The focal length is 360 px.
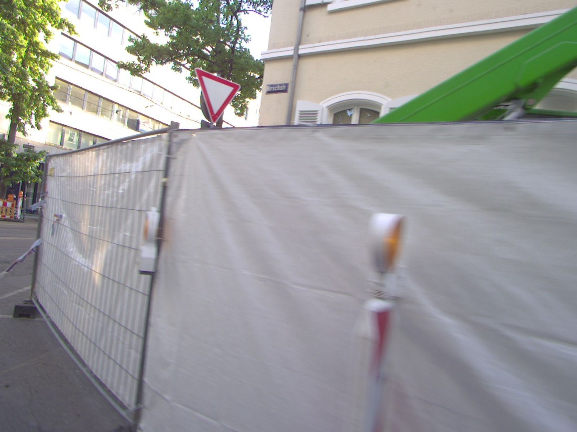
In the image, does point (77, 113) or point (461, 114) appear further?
point (77, 113)

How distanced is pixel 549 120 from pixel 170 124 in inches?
71.9

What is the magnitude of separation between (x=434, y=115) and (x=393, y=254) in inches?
21.1

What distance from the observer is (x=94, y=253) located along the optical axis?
3073 mm

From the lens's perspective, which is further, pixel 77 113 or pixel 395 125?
pixel 77 113

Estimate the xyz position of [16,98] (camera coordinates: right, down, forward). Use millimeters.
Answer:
(-15083, -6287, 19561)

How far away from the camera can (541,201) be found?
1.08 m

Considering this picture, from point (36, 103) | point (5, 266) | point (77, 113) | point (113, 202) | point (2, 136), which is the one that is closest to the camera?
point (113, 202)

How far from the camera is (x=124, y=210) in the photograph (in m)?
2.64

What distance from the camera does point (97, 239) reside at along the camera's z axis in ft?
9.87

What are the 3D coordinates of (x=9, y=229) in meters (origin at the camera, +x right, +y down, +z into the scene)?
(-11.74, 0.57, 14.70)

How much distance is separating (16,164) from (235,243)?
23154 mm

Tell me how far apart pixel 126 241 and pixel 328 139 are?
171cm

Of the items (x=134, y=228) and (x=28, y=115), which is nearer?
(x=134, y=228)

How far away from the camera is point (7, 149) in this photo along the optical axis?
63.0ft

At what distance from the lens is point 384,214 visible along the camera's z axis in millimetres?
1284

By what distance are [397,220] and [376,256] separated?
281mm

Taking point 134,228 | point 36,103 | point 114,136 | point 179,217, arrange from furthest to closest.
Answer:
1. point 114,136
2. point 36,103
3. point 134,228
4. point 179,217

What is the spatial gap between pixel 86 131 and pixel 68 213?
92.0ft

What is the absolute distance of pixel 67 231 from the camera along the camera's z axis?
150 inches

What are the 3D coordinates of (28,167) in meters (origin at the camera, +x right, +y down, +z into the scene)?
(-14.33, -2.57, 19.35)

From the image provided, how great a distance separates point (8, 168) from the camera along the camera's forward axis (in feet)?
64.0

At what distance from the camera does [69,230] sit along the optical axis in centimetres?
379
